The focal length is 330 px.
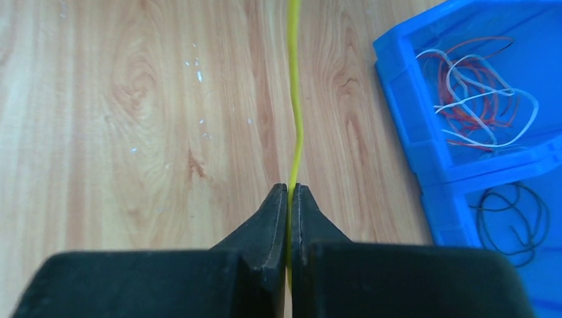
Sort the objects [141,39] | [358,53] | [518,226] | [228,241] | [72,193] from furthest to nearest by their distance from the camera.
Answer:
[518,226], [358,53], [141,39], [72,193], [228,241]

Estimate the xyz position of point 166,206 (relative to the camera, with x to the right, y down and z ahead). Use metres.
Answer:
(-0.082, 0.034, 0.235)

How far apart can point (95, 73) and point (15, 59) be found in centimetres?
4.5

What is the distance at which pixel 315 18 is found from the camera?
33.2 centimetres

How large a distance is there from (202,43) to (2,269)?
203 millimetres

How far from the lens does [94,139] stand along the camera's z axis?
0.22 metres

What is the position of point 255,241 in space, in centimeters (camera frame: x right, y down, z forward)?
(-0.6, 2.1, 8.4)

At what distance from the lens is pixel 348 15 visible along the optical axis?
0.35 meters

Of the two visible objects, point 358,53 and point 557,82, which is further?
point 557,82

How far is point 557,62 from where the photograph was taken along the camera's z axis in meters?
0.38

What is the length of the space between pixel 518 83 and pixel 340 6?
0.26m

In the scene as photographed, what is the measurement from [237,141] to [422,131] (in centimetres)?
17.1

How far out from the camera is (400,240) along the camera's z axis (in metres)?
0.32

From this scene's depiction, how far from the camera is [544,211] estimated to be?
0.42 m

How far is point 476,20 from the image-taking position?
316 millimetres

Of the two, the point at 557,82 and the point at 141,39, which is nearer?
the point at 141,39

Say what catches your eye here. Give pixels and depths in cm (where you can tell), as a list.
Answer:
- blue bin (426, 154): 30.3 cm
- table (121, 89): 23.7 cm
- yellow cable (296, 89)

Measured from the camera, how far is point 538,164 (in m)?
0.25
